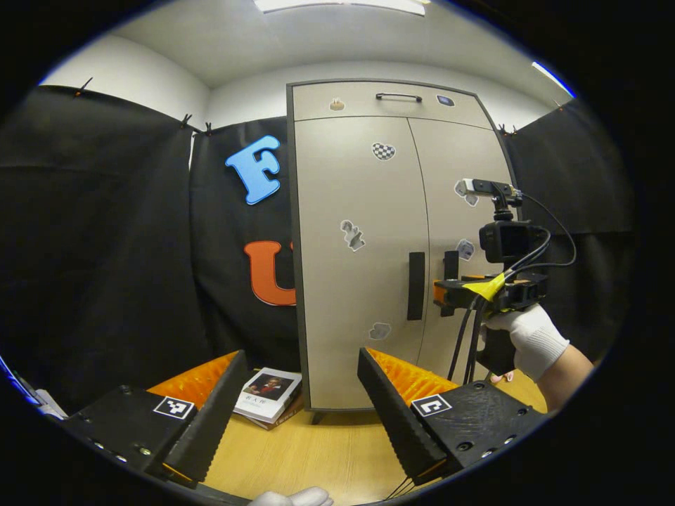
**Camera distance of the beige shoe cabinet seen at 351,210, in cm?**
I'd estimate 42.2 centimetres.

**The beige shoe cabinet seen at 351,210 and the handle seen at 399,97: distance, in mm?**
It comes to 358 millimetres.

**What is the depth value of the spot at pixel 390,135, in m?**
I'd estimate 0.412 metres.

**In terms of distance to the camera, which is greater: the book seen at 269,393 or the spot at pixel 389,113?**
The book seen at 269,393, it's more distant.

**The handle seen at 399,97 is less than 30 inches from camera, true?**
Yes

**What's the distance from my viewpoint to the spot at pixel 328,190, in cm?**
The spot at pixel 328,190 sits about 41.8 centimetres away.

